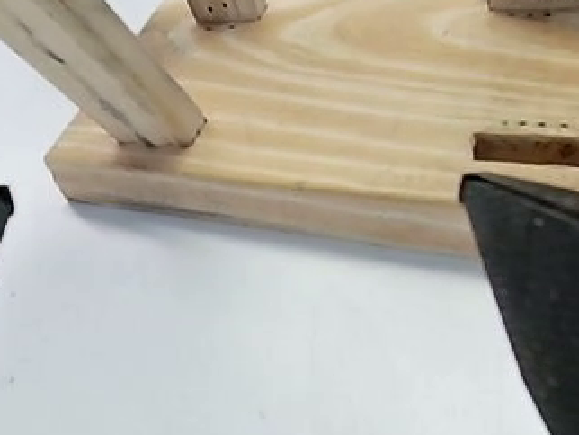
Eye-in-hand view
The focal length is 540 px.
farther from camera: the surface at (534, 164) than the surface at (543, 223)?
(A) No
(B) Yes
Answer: B
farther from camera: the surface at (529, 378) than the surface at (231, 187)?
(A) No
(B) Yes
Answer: A
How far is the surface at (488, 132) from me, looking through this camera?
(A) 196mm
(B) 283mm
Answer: A
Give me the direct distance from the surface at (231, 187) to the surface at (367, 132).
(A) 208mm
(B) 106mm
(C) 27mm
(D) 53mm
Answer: D
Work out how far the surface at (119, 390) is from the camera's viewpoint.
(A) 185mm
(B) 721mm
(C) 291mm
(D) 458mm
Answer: A
